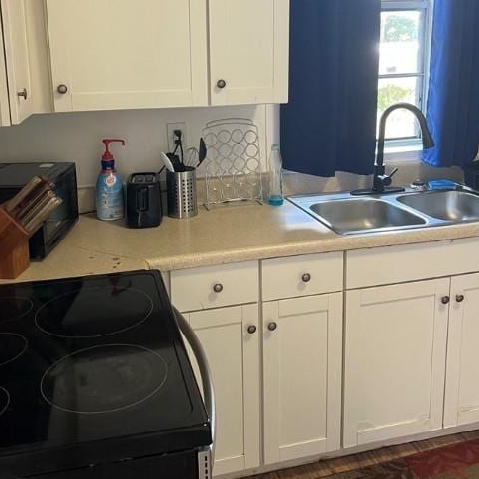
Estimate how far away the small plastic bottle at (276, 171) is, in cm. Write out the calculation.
Edge pixels: (276, 143), (275, 206)
Real size ≈ 27.2 cm
Size in the image = √((276 − 275)² + (206 − 143)²) = 63 px
Focal length ≈ 540 px
Depth = focal length × real size / size in the image = 540 × 27.2 / 63 = 233.1 cm
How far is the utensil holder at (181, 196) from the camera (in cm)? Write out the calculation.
Edge pixels: (183, 167), (185, 218)
Real size ≈ 19.7 cm
Size in the image = √((185 − 183)² + (218 − 167)²) = 51 px
Depth = focal length × real size / size in the image = 540 × 19.7 / 51 = 208.6 cm
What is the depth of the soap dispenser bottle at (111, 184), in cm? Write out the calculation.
Edge pixels: (110, 137), (109, 221)
Real size ≈ 32.1 cm
Size in the image = √((110 − 109)² + (221 − 137)²) = 84 px
Depth = focal length × real size / size in the image = 540 × 32.1 / 84 = 206.4 cm
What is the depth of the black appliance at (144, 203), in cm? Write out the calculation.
Edge pixels: (145, 172), (144, 228)
Real size ≈ 20.5 cm
Size in the image = √((145 − 144)² + (228 − 172)²) = 56 px
Depth = focal length × real size / size in the image = 540 × 20.5 / 56 = 197.7 cm
